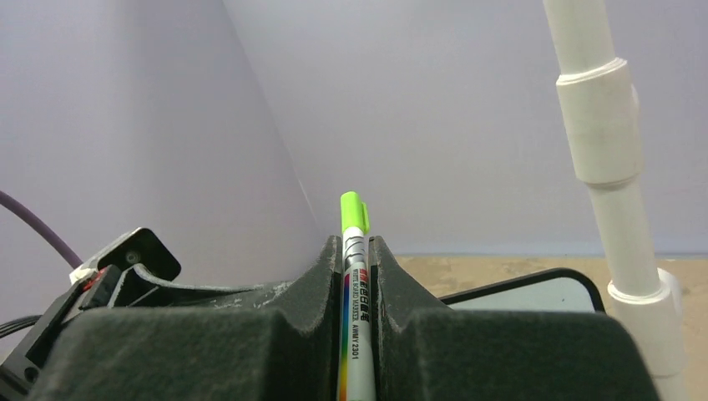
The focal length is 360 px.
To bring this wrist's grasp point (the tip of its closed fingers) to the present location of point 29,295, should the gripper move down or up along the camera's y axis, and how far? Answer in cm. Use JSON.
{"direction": "down", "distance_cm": 10.7}

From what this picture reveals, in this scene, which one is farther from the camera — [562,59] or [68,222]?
[68,222]

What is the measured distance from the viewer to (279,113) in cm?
87.8

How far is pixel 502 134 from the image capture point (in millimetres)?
597

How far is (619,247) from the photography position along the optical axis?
0.719ft

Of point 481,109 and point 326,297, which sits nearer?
point 326,297

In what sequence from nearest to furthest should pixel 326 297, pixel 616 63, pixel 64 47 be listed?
pixel 326 297 < pixel 616 63 < pixel 64 47

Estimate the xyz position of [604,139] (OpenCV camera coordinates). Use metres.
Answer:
(0.131, -0.035, 0.193)

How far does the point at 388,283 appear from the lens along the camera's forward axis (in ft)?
0.331

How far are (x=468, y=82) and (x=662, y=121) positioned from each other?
0.877 ft

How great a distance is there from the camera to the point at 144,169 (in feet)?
2.179

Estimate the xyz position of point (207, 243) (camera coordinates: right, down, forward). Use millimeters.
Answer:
(-314, 78, 741)

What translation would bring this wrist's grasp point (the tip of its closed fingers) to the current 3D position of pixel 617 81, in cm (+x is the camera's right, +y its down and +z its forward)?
(13.3, -8.9, 3.4)

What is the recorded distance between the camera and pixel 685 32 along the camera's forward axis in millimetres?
427

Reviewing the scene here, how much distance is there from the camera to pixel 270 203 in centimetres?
86.6

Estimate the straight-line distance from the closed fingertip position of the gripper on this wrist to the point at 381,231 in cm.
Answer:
70.9

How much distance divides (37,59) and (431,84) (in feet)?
2.075

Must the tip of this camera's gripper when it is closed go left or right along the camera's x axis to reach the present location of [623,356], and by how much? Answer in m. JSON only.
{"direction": "right", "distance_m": 0.025}

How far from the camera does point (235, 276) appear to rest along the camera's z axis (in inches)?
30.76

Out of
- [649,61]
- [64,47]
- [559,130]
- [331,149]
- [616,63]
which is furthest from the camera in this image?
[331,149]

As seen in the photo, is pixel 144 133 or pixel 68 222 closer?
pixel 68 222

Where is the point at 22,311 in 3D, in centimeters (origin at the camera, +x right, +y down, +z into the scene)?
(-49.4, 15.4, 52.4)

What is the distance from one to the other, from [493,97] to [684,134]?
250mm

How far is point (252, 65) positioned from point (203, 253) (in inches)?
17.82

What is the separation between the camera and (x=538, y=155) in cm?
57.9

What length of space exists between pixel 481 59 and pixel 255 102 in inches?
20.83

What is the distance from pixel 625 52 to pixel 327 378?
1.866 ft
